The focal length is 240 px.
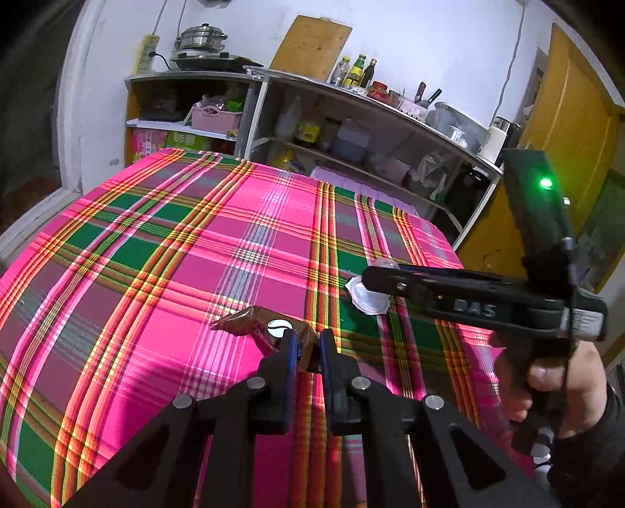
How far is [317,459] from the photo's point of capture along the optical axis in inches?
4.31

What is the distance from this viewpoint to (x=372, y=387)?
75 millimetres

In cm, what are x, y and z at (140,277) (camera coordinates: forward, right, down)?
(16.1, -13.8, 0.3)

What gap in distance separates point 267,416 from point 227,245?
0.183 metres

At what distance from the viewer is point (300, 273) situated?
223mm

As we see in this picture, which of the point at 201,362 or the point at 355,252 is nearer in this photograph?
the point at 201,362

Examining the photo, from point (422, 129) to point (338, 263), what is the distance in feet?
2.708

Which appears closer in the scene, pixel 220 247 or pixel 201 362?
pixel 201 362

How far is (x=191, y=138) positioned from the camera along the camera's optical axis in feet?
2.868

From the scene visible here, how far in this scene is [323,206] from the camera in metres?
0.344

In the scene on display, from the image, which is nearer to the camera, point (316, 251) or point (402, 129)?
point (316, 251)

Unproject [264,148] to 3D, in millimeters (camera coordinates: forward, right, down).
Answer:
(1109, -236, -644)

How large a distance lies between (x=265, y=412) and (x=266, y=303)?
121 millimetres

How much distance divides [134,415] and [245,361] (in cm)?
8.3

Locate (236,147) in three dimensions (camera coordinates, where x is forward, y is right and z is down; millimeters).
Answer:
(843, -295, -506)

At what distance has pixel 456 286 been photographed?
10.3 cm

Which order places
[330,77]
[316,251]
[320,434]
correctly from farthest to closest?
[330,77], [316,251], [320,434]

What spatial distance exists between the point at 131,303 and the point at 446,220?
4.485ft

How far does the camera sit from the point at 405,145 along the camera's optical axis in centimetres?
112.9

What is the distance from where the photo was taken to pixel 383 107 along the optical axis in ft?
2.200

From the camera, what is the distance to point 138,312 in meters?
0.140

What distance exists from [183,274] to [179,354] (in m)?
0.073

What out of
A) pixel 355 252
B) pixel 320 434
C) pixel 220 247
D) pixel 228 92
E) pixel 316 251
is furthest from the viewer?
pixel 228 92
